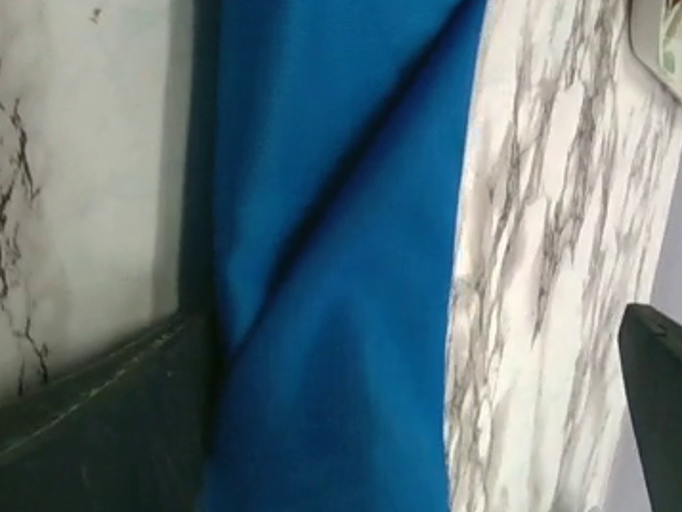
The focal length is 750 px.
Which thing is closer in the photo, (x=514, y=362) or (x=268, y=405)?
(x=268, y=405)

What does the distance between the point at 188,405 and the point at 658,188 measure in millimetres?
509

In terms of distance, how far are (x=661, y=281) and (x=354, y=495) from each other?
0.566 metres

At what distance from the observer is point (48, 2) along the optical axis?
0.378 feet

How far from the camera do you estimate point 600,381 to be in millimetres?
519

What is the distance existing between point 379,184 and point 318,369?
42 mm

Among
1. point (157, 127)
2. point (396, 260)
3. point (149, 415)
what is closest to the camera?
point (149, 415)

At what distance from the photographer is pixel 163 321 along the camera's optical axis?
0.474 ft

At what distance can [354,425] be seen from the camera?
158mm

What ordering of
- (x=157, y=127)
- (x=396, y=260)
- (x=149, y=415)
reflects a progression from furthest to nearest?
(x=396, y=260) > (x=157, y=127) > (x=149, y=415)

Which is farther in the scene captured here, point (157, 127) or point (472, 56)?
point (472, 56)

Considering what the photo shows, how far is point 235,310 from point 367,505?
4.9 cm

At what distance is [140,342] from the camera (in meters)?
0.128

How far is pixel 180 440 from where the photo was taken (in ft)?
0.425

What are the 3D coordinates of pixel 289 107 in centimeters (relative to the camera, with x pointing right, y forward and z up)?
(-0.9, 14.2, 2.8)

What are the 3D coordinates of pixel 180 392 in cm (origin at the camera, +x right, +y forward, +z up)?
(-2.6, 12.9, -2.2)

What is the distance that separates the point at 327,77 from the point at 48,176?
5.6cm

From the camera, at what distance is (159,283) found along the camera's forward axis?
0.483ft

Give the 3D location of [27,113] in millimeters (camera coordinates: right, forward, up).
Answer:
(-46, 117, 21)

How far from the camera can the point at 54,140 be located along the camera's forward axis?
0.121 meters

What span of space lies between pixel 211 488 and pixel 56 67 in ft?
0.265

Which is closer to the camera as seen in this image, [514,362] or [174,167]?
[174,167]

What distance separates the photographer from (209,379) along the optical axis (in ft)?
0.473
